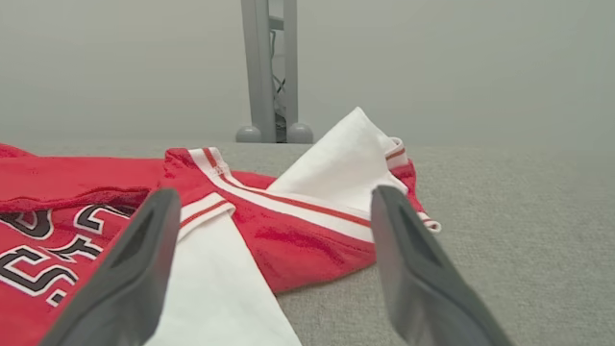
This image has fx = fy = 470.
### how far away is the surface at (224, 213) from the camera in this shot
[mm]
About 230 millimetres from the camera.

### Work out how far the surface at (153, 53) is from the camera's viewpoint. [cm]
Approximately 63.6 centimetres.

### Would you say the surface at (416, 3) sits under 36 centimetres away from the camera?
No.

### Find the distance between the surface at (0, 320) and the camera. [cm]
Estimated at 20.8 centimetres.

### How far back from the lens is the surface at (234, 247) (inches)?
Close to 8.5 inches.

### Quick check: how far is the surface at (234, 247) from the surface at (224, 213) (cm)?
Just about 2.1 centimetres.

